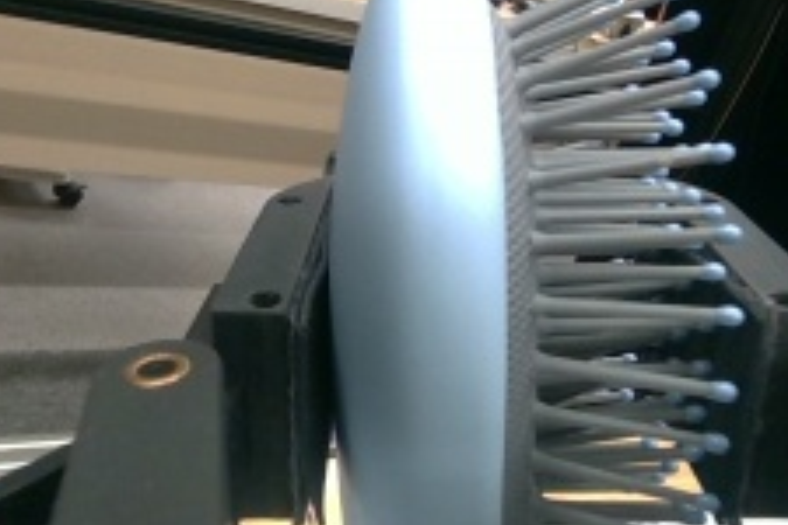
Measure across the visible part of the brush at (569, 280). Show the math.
True span ≈ 4.3 cm
Opposite edges: (330, 280), (716, 280)
Span in the image = 716 - 330 = 386 px
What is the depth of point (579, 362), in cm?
8.2
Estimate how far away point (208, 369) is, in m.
0.071
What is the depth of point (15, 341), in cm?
137.1
